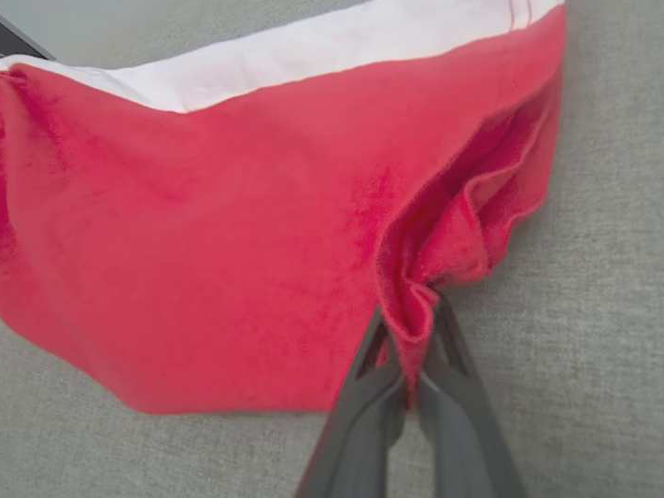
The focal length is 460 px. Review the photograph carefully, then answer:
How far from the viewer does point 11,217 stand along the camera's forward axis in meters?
0.200

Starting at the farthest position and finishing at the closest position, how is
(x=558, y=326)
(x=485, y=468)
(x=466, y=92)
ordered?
(x=466, y=92), (x=558, y=326), (x=485, y=468)

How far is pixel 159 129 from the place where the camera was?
7.86 inches

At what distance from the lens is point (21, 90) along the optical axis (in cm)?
23.5

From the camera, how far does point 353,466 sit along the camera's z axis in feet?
0.208

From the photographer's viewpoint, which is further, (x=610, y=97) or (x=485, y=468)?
(x=610, y=97)

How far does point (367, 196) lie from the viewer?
0.446ft

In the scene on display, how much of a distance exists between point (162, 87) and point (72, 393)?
0.138m

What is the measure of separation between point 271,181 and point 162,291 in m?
0.052

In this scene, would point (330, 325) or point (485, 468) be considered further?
point (330, 325)

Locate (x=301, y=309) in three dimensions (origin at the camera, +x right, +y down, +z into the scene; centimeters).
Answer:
(-0.8, 1.8, 13.9)

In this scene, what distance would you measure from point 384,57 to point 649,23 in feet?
0.285

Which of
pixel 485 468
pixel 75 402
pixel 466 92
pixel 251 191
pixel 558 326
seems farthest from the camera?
pixel 75 402

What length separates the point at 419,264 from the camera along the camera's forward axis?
10.0cm

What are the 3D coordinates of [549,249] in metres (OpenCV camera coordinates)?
(0.056, 0.000, 0.113)

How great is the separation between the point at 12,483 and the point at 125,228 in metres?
0.121

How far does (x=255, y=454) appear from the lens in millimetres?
138

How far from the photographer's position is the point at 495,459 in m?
0.059

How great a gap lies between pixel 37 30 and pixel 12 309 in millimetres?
1011

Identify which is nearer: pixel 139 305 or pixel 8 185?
pixel 139 305

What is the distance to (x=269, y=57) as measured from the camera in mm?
195

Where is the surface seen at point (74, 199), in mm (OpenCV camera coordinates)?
(-100, -20, 198)

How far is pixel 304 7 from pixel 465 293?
0.592 ft
